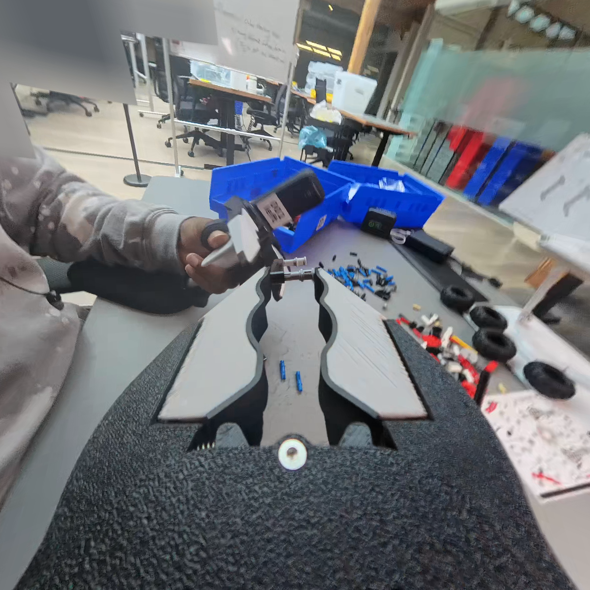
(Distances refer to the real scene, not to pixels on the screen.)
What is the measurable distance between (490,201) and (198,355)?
207.17 inches

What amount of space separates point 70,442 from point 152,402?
0.232m

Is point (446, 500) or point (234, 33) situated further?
point (234, 33)

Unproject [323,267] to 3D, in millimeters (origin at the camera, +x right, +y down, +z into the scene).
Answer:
(57, -55, 490)

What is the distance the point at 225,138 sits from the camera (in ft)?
10.576

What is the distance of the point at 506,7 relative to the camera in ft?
11.496

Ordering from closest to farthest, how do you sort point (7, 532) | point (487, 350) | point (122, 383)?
point (7, 532), point (122, 383), point (487, 350)

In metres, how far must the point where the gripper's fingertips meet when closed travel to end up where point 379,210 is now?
0.551

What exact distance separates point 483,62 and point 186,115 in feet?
14.513

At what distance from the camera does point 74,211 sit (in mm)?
322

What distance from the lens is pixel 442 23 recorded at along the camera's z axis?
4355mm

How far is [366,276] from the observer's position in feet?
1.616

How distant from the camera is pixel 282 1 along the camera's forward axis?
1742 millimetres

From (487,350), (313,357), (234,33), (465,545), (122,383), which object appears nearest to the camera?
(465,545)

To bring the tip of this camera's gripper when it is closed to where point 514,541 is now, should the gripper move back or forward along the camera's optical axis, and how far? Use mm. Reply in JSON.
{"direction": "back", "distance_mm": 109}

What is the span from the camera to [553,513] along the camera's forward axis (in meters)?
0.236

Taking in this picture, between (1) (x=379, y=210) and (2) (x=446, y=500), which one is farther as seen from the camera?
(1) (x=379, y=210)

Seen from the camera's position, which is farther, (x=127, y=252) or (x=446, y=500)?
(x=127, y=252)

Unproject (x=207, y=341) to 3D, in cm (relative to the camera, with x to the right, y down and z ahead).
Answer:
(-3.0, 1.6, 8.5)

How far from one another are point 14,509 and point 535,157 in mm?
5138

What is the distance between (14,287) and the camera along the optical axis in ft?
0.768

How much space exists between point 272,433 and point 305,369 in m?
0.084

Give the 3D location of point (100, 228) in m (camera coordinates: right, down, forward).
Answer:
(-0.257, -0.088, 0.327)

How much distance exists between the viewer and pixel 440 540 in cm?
4.1

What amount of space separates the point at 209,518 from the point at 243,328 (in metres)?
0.055

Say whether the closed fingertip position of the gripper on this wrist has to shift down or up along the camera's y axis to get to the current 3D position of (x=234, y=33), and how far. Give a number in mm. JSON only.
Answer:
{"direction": "up", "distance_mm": 1863}

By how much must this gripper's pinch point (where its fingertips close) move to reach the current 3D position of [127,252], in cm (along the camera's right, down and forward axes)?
(-22.1, -4.2, 17.4)
